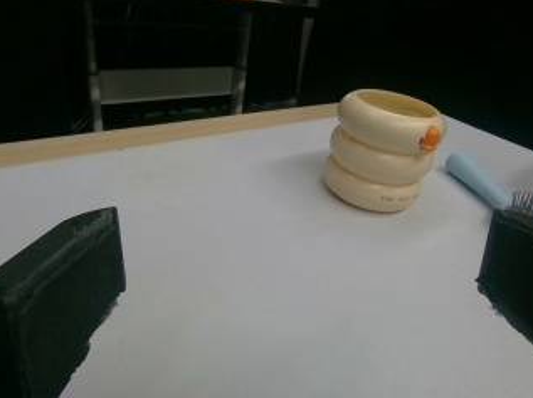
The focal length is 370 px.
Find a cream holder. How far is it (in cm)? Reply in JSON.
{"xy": [389, 133], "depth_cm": 31.3}
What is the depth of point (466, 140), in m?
0.59
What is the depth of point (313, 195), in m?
0.37
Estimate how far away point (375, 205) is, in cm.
34.7
